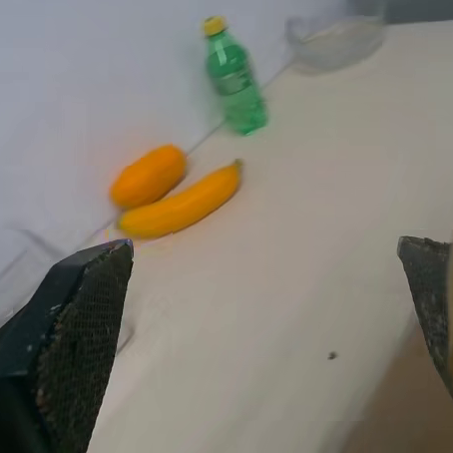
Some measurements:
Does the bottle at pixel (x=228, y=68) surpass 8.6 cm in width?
No.
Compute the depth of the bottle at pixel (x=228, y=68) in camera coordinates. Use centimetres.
50.7
